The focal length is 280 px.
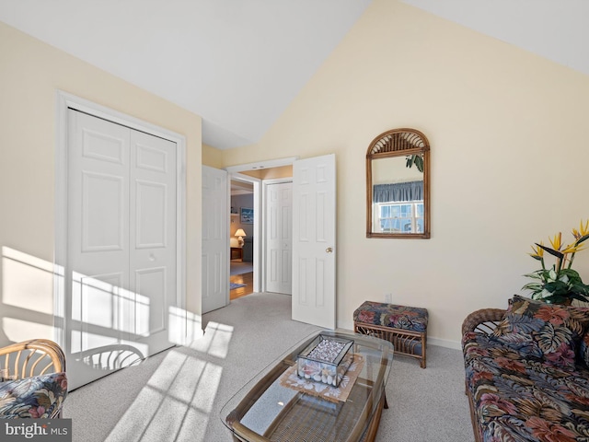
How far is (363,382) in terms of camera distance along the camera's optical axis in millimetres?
1553

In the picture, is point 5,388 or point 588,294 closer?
point 5,388

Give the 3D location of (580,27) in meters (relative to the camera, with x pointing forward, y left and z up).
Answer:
(2.11, -2.15, 1.46)

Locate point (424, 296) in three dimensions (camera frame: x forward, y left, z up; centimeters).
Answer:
(297, -138, -81)

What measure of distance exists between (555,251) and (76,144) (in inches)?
145

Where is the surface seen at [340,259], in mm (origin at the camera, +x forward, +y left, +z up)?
(3445, -560, -470)

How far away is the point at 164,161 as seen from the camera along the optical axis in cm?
279

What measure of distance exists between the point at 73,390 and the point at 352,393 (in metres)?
2.08

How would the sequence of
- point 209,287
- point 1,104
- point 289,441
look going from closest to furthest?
1. point 289,441
2. point 1,104
3. point 209,287

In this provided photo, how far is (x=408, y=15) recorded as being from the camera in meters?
3.04

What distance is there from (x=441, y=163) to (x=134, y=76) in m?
3.02

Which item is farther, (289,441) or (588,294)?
(588,294)

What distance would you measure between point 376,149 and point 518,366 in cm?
233

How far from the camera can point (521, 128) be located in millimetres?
2586

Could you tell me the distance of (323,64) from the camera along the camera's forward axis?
3549 mm

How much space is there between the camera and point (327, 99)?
11.6 feet

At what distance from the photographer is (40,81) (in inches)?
76.7

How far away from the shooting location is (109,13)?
6.55 ft

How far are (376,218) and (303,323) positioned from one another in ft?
5.27

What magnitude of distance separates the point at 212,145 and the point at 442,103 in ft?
10.1

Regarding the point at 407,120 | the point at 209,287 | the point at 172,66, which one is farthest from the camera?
the point at 209,287

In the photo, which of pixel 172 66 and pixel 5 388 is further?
pixel 172 66

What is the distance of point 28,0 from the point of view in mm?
1765
